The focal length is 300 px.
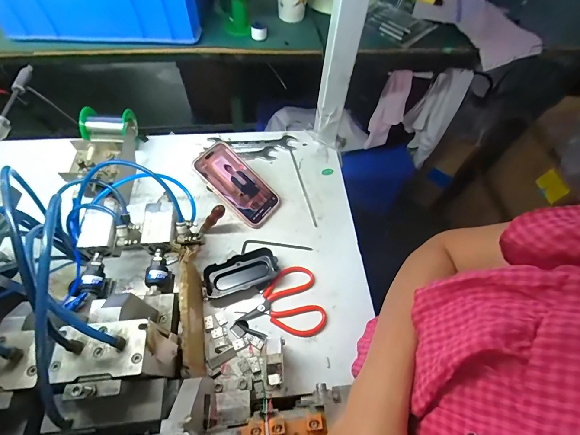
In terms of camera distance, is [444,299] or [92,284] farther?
[92,284]

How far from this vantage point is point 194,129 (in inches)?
53.72

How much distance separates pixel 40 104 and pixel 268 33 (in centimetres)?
105.3

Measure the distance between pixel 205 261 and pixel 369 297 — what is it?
261 millimetres

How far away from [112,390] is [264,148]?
46.6cm

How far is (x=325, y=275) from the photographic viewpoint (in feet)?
1.529

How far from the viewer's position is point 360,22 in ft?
1.361

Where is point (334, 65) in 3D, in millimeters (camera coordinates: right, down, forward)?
(70, -239, 465)

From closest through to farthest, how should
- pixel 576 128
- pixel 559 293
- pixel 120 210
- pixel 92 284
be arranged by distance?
pixel 559 293
pixel 92 284
pixel 120 210
pixel 576 128

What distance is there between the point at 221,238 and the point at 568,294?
0.423 metres

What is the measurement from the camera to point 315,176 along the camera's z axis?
572 millimetres

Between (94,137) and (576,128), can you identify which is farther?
(576,128)

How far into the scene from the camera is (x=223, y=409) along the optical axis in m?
0.326

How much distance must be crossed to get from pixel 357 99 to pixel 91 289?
0.973m

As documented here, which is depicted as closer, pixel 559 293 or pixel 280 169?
pixel 559 293

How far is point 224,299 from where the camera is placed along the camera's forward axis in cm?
43.8

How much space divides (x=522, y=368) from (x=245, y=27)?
618 millimetres

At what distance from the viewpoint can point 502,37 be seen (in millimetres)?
581

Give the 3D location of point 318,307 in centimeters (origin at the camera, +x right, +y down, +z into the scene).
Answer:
(4.3, 13.5, 44.0)

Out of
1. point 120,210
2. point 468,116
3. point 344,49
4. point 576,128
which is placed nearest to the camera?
point 120,210

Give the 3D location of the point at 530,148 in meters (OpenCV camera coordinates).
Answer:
(0.761, -0.219, 0.936)

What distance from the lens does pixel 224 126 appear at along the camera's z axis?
137.5 centimetres

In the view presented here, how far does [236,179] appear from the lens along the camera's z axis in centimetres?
50.5
